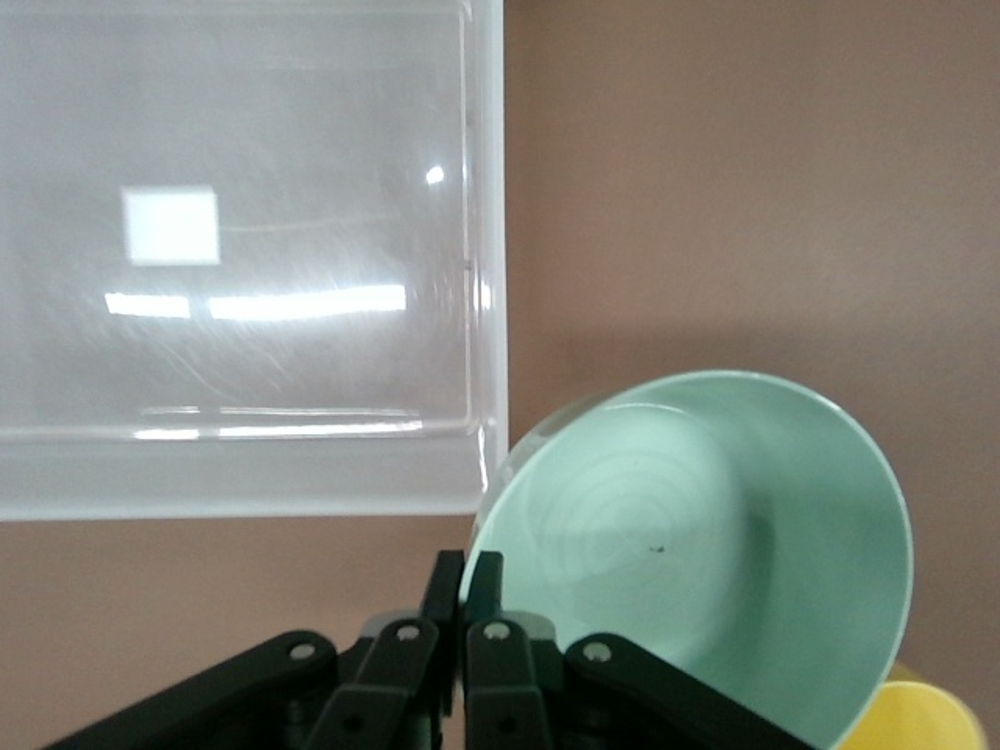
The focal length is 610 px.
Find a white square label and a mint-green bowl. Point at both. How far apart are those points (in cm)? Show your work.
White square label: pixel (172, 222), depth ≈ 29.6 cm
Mint-green bowl: pixel (713, 519), depth ≈ 18.8 cm
Gap across the image ≈ 25.9 cm
Depth gap = 29.6 - 18.8 = 10.8 cm
Total distance = sqrt(gap across the image^2 + depth gap^2) = sqrt(25.9^2 + 10.8^2) = 28.1 cm
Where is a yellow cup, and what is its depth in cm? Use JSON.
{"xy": [911, 714], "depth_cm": 27.5}
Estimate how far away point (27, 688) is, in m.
0.314
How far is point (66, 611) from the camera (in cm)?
31.1
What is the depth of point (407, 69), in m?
0.293
